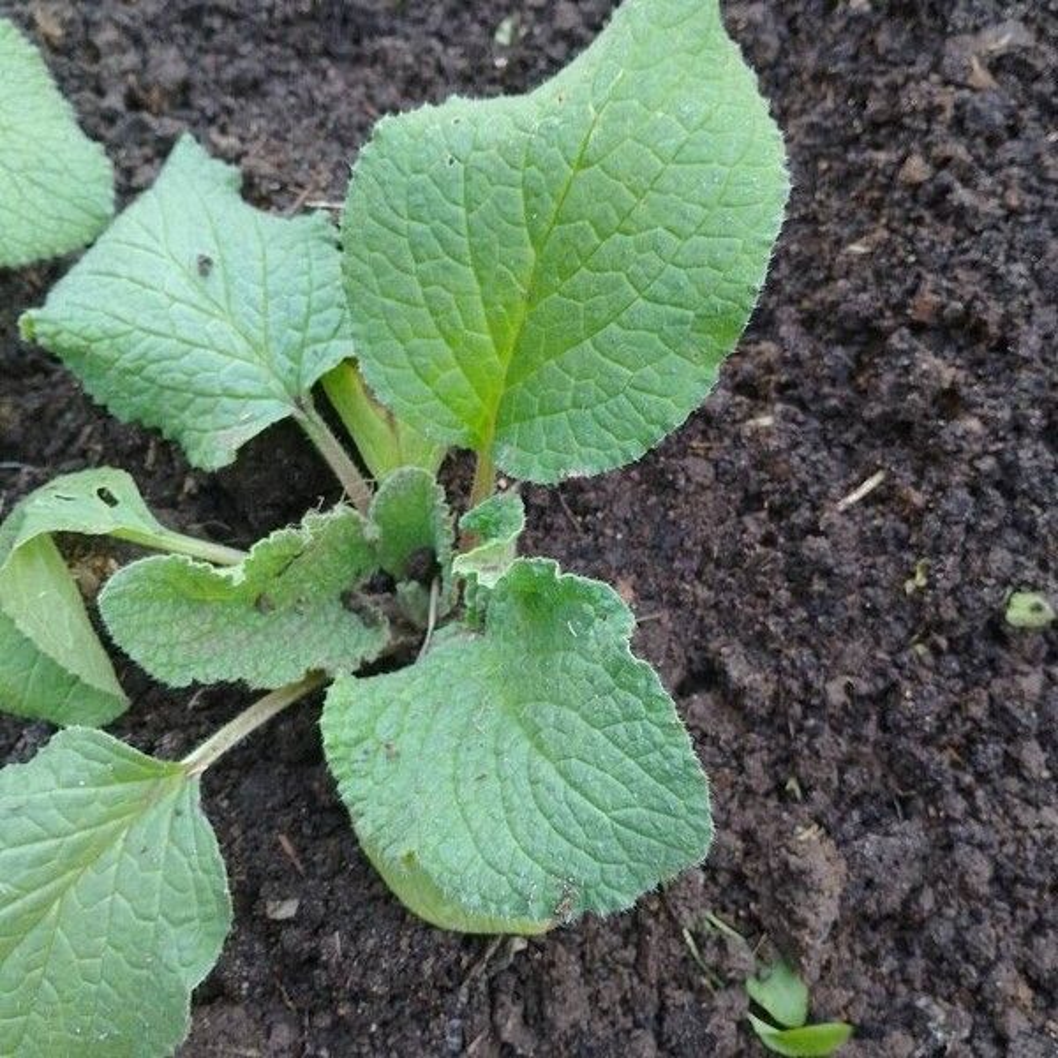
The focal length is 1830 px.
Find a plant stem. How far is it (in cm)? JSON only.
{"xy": [249, 723], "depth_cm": 39.2}
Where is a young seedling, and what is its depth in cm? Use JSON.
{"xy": [790, 1016], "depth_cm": 37.6}
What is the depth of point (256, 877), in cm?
39.1
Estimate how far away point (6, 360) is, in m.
0.456
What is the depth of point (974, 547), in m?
0.403
